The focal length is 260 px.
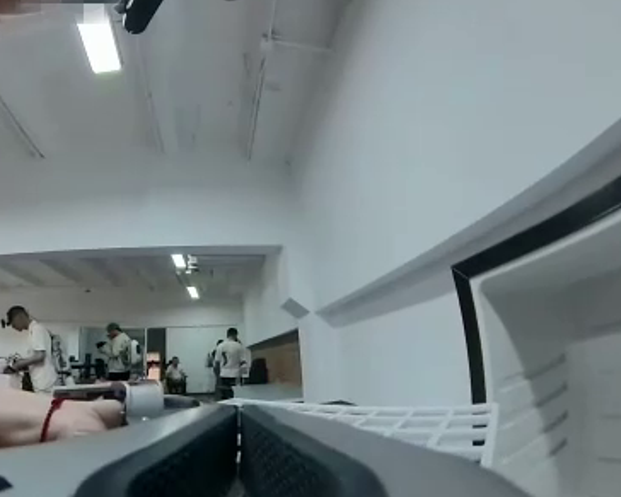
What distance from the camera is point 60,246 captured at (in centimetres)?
165.4

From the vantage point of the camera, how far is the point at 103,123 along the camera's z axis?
1.967 m

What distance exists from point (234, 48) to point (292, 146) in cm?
110.3

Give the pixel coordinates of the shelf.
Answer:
[400, 419]

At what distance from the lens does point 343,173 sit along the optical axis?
173.4 centimetres

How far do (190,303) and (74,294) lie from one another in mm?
2565

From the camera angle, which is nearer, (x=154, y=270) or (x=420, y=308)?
(x=420, y=308)

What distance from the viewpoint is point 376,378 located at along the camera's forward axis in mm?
1455

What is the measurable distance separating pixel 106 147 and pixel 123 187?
65.8 centimetres

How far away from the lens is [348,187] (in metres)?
1.671

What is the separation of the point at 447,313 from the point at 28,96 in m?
3.518

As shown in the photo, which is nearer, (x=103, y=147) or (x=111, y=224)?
(x=111, y=224)

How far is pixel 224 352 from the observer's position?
3943mm

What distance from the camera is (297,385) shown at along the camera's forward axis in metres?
2.712

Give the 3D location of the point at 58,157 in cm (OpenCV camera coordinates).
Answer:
(-269.9, -115.6, 198.0)

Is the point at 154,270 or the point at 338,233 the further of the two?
the point at 154,270

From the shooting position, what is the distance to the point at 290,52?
1.750m

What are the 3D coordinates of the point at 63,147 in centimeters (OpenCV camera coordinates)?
(-260.3, -125.5, 197.3)
